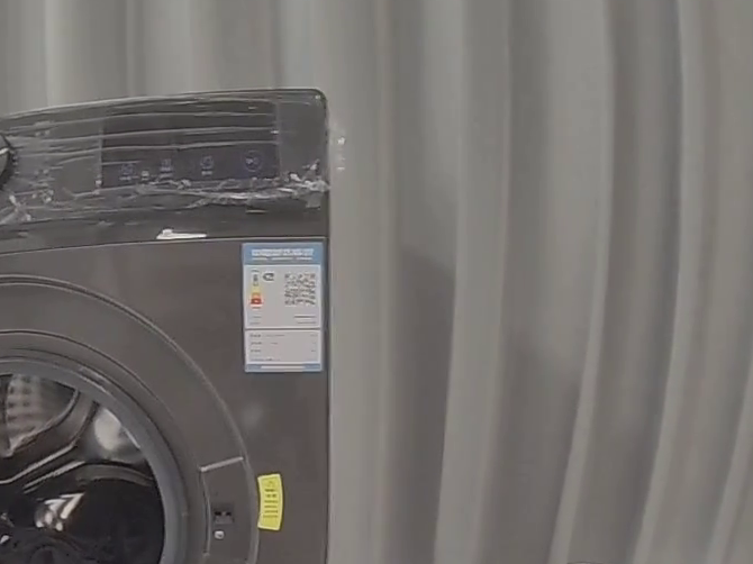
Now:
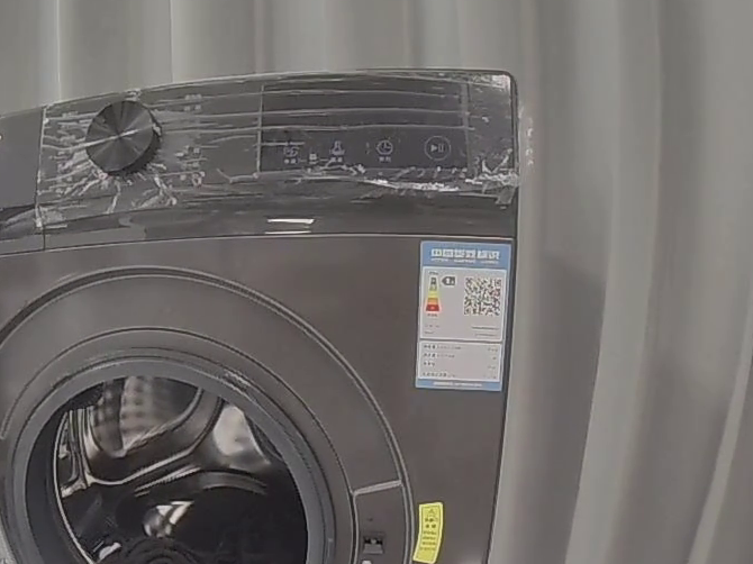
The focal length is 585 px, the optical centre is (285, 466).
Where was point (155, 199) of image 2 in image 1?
[11, 216]
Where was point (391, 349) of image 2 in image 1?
[223, 340]
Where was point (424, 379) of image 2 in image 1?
[252, 364]
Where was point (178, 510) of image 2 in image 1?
[68, 504]
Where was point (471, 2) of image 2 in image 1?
[326, 16]
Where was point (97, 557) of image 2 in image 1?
out of view
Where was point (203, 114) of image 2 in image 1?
[52, 138]
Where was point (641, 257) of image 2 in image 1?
[491, 248]
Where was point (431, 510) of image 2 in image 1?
[269, 481]
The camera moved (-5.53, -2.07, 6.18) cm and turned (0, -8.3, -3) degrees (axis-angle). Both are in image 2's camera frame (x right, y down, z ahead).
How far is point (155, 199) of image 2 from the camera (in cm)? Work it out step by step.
In image 1: (11, 216)
Lens distortion: too large to triangulate
Depth by eye ≈ 41.8 cm
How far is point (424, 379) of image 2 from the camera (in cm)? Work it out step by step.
In image 1: (252, 364)
Lens distortion: small
Without the rotation = (252, 364) rotated by (0, 8.3, 3) degrees = (342, 364)
Parallax in x = 342 - 424 = -82 px
Pixels from centre = 342 - 285 = 57 px
Depth = (focal length · move right - pixels from centre · move ahead) / parallax = (585 · (-5.53) - 57 · 6.18) / (-82) = (-3235.05 - 352.26) / (-82) = -3587.31 / (-82) = 43.7 cm
